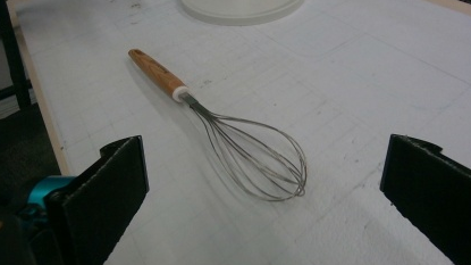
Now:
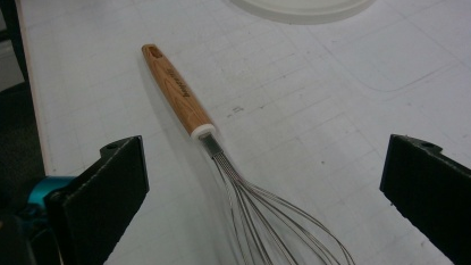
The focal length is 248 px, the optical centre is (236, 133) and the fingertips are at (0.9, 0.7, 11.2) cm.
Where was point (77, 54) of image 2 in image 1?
[76, 65]
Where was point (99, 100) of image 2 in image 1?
[97, 92]
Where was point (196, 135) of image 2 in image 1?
[176, 94]
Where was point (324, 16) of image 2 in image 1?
[264, 17]
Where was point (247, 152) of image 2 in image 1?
[218, 106]
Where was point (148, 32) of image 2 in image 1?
[132, 44]
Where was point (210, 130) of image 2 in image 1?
[187, 90]
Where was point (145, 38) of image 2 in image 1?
[130, 48]
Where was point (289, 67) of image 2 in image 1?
[243, 52]
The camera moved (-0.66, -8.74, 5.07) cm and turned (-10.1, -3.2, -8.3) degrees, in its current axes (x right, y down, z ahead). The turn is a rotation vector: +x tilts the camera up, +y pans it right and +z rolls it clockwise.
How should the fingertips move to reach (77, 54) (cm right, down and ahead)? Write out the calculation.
Match in image 1: (76, 65)
Lens distortion: small
Corrected for the turn = (76, 65) rotated by (10.1, 3.2, 8.3) degrees = (99, -5)
Disparity in y = -5 - 54 = -59 px
Pixels from centre = -5 - 133 = -138 px
Depth = (focal length * move down - pixels from centre * move ahead) / disparity = (248 * (-8.74) - (-138) * 5.07) / (-59) = (-2167.52 - (-699.66)) / (-59) = -1467.86 / (-59) = 24.9 cm
Right of the camera ≈ -16.2 cm
Down from the camera ≈ -8.1 cm
From the fingertips = (right, down, depth) - fingertips = (-16.2, -8.1, 24.9) - (0.9, 0.7, 11.2) = (-17.1, -8.8, 13.7) cm
Would closing now pinch that exact spot? no
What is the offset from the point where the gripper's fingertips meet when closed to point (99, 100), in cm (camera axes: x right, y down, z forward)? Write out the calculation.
Match in image 1: (97, 92)
Lens distortion: small
Corrected for the turn = (97, 92) rotated by (10.1, 3.2, 8.3) degrees = (119, 28)
Disparity in y = 28 - 100 = -72 px
Pixels from centre = 28 - 133 = -105 px
Depth = (focal length * move down - pixels from centre * move ahead) / disparity = (248 * (-8.74) - (-105) * 5.07) / (-72) = (-2167.52 - (-532.35)) / (-72) = -1635.17 / (-72) = 22.7 cm
Right of the camera ≈ -12.7 cm
Down from the camera ≈ -3.1 cm
From the fingertips = (right, down, depth) - fingertips = (-12.7, -3.1, 22.7) - (0.9, 0.7, 11.2) = (-13.6, -3.8, 11.5) cm
Would closing now pinch that exact spot? no
